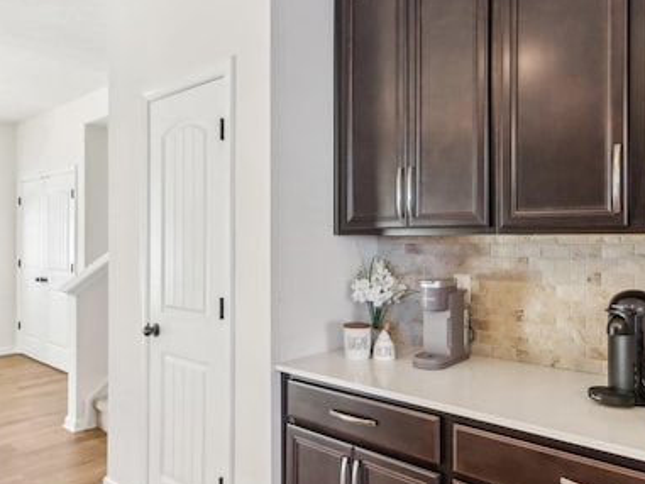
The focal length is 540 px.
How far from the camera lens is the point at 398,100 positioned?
2.05 meters

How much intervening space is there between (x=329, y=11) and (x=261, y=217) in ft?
3.09

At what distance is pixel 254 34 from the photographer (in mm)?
2109

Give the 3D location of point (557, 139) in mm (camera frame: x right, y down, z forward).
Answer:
(729, -316, 1640)

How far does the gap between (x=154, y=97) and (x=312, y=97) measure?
34.6 inches

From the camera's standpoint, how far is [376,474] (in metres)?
1.74

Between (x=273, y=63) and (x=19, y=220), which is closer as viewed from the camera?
(x=273, y=63)

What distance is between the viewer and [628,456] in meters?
1.24

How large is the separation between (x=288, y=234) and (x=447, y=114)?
0.75 meters

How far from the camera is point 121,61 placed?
289 centimetres

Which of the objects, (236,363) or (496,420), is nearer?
(496,420)

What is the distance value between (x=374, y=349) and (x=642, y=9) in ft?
4.73

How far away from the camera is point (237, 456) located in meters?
2.19

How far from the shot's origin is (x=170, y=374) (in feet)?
8.36

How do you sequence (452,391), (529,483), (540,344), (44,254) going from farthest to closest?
(44,254)
(540,344)
(452,391)
(529,483)

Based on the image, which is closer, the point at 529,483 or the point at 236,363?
the point at 529,483

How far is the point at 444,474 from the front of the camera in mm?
1588

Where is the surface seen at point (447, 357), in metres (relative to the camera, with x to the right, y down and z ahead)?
(0.48, 0.44, 2.02)

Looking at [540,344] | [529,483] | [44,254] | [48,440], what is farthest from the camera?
[44,254]

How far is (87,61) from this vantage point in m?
4.26

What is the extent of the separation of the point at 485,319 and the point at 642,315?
72cm

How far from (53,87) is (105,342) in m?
2.48

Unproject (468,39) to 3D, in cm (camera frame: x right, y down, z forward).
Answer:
(51, -70, 186)
